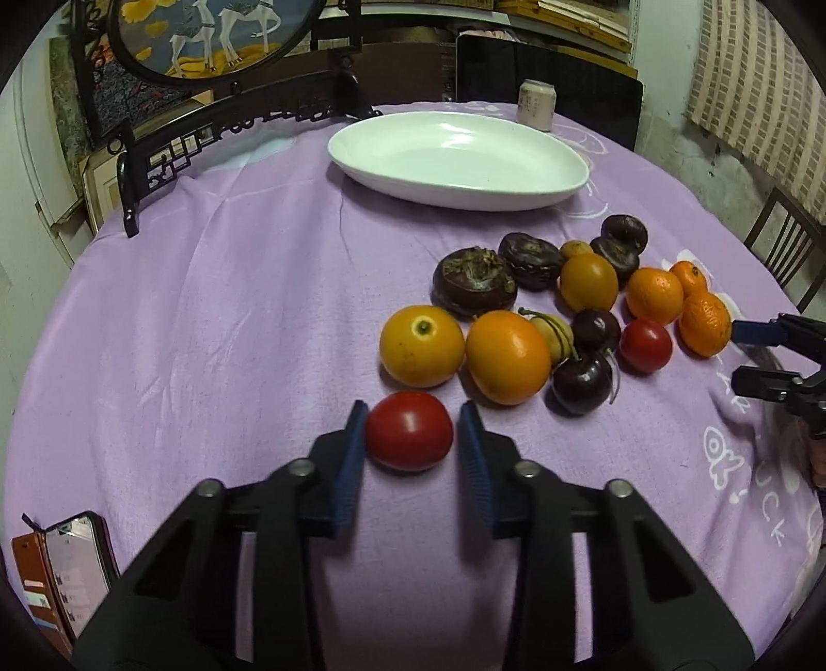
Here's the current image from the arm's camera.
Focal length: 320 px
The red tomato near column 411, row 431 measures 31 mm across.
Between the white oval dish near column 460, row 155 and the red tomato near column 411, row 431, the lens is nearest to the red tomato.
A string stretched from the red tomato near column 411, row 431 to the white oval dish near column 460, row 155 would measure 308 mm.
